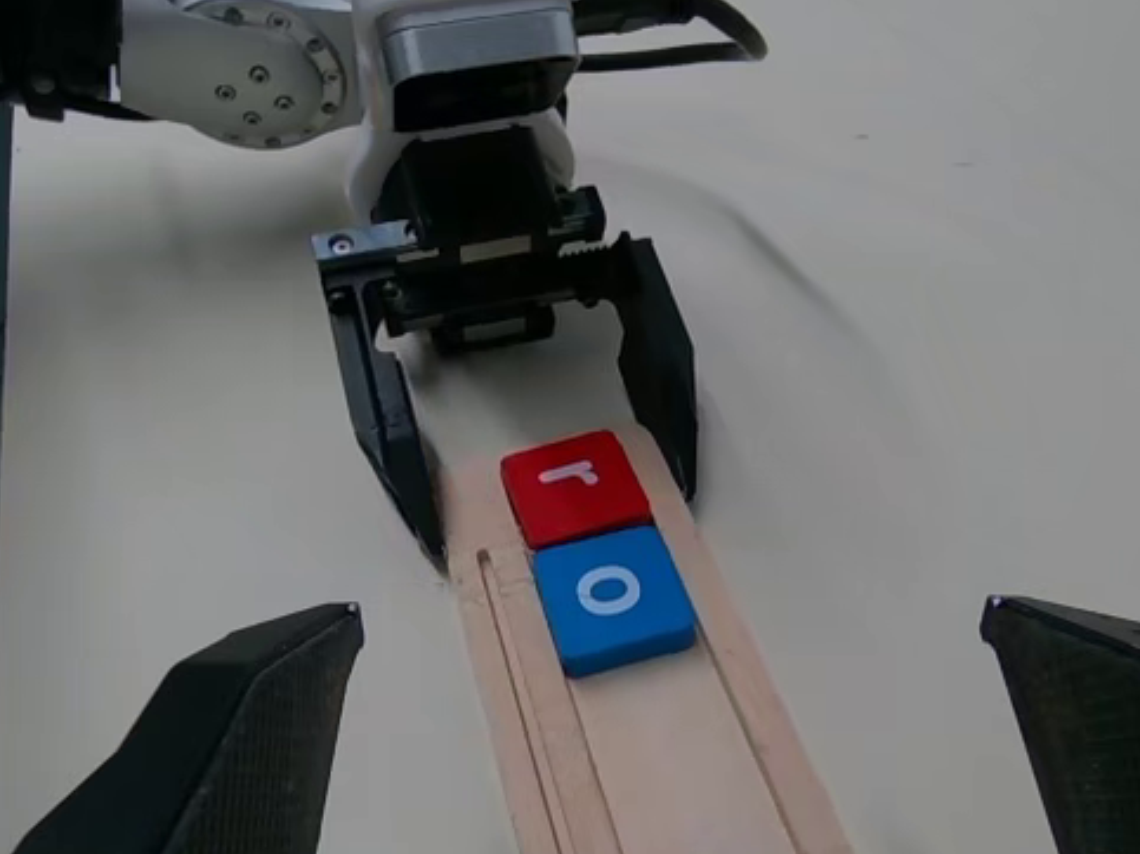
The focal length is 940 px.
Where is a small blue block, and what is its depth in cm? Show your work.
Location: (619, 609)
Edges: (546, 617), (680, 582)
Apparent size = √((680 - 546)² + (617 - 582)²) = 138 px
Real size ≈ 3.2 cm
Distance = focal length · real size / apparent size = 940 · 3.2 / 138 = 21.8 cm
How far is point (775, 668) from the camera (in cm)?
21.3
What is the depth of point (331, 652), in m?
0.094
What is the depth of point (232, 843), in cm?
6.8
